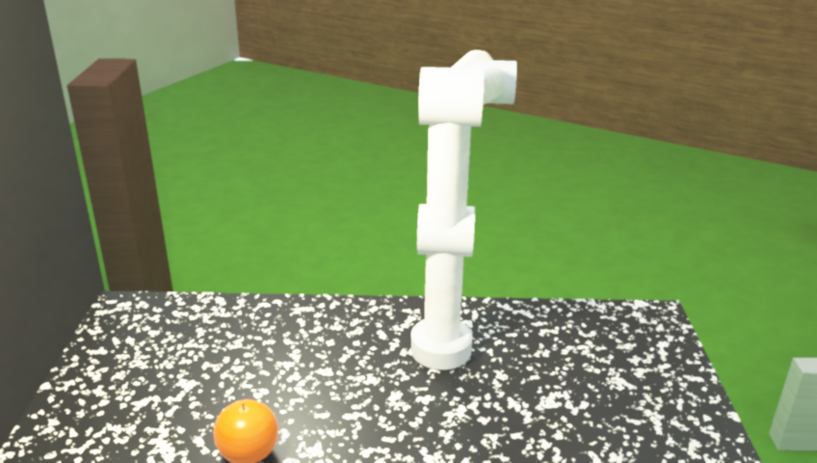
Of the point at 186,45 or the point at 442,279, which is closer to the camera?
the point at 442,279

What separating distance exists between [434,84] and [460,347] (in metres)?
0.38

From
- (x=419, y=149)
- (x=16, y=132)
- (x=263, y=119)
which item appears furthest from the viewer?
(x=263, y=119)

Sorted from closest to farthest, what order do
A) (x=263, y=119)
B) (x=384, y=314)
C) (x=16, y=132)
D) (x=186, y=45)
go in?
(x=16, y=132)
(x=384, y=314)
(x=263, y=119)
(x=186, y=45)

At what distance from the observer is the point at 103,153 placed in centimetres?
210.2

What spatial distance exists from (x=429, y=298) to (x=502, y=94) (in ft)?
1.15

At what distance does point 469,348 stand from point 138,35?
3683mm

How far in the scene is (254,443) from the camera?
891 mm

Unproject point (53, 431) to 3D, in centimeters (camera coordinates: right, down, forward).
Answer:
(-43.7, 24.6, 96.9)

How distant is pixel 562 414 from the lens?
3.304ft

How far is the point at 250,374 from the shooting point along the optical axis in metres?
1.07

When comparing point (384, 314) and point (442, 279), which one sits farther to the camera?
point (384, 314)

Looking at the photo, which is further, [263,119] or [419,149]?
[263,119]

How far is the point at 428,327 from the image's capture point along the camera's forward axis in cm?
107.5

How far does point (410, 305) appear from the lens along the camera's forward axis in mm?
1216

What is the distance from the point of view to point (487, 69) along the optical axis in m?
1.10

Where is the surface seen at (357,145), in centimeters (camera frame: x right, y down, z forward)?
(-24.3, -41.4, 377.1)

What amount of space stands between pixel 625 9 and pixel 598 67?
0.31 m

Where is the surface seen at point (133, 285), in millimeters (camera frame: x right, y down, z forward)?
(-808, 160, 2308)

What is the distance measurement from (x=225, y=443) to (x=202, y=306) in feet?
1.17

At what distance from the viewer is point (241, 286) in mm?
2686

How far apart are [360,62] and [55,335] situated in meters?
3.64

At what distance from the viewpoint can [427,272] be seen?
1.04m
